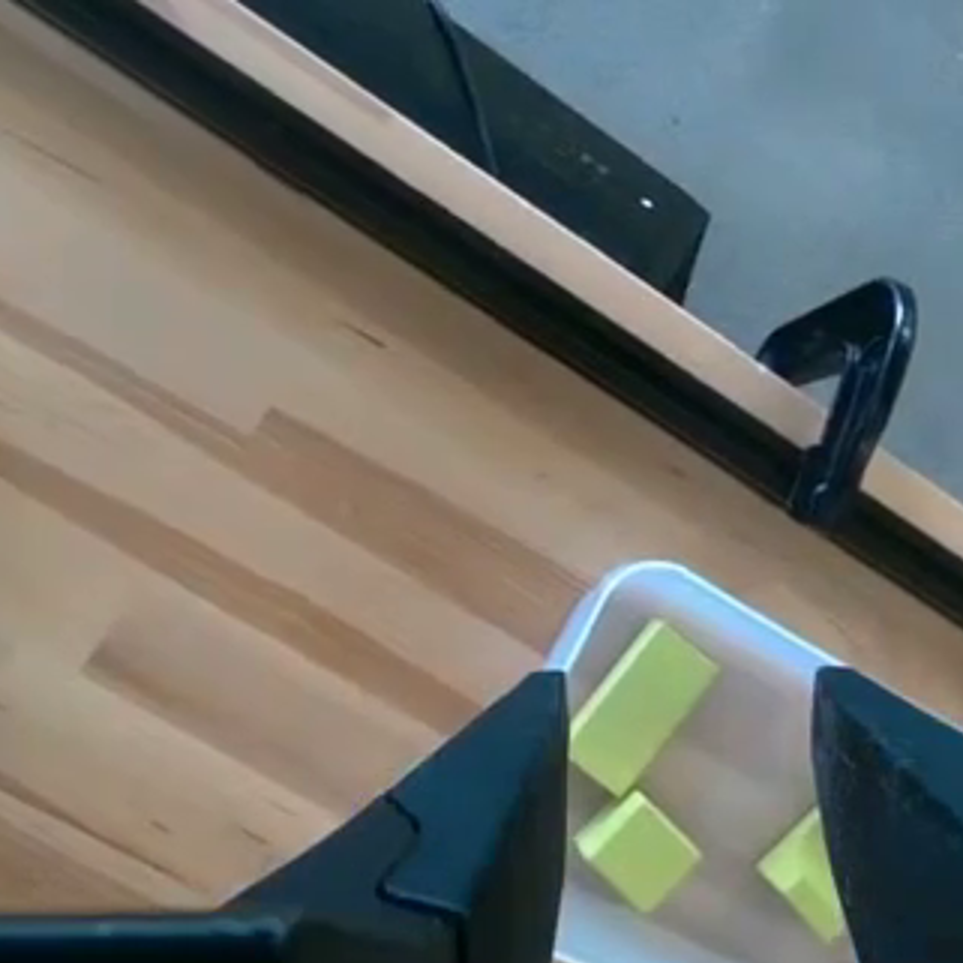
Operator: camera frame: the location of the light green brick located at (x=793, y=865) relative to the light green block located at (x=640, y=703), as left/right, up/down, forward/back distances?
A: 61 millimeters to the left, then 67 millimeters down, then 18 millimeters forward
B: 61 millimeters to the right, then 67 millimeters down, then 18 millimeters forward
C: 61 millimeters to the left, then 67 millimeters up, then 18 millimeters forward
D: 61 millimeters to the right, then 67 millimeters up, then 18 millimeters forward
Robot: B
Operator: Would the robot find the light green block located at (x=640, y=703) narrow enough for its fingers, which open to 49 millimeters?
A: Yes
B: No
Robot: A
